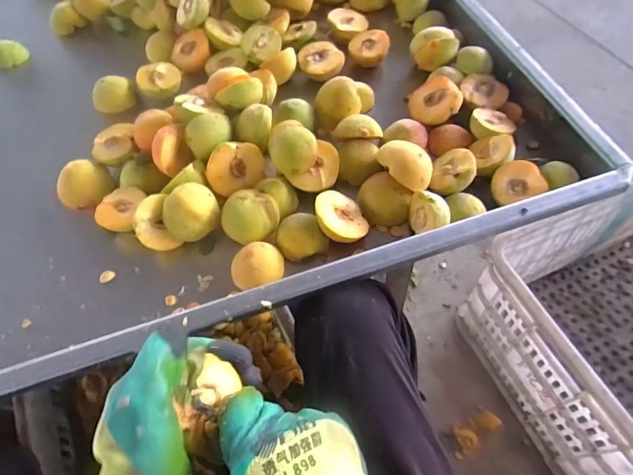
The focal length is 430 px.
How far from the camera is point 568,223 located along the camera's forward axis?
65.7cm

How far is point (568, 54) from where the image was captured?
1262 mm

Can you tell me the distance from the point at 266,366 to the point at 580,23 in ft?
4.685

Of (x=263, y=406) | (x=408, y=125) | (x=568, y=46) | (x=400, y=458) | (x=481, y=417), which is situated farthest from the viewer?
(x=568, y=46)

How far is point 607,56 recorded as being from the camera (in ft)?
4.269

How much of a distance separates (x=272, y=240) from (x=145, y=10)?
20.01 inches

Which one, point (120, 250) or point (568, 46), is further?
point (568, 46)

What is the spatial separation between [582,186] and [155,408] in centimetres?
44.8

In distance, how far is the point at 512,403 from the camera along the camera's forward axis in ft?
2.489

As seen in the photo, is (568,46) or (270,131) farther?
(568,46)

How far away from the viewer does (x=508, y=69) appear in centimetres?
57.4

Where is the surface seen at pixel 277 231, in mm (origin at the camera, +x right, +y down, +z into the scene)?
(-44, -7, 477)

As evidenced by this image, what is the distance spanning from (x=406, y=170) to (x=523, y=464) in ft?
1.978

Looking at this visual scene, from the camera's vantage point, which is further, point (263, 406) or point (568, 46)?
point (568, 46)

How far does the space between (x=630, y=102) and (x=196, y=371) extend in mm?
1328

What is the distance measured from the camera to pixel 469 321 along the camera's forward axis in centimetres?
88.4

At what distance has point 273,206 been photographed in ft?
1.555

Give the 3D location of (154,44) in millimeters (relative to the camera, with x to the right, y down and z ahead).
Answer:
(-262, -312, 687)

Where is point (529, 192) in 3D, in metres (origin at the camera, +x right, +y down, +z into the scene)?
(0.235, -0.050, 0.468)

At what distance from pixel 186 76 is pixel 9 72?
30.2 cm

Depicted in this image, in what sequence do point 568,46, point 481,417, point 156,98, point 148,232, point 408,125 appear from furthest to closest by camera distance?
point 568,46, point 481,417, point 156,98, point 408,125, point 148,232

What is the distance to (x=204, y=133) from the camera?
1.657 ft
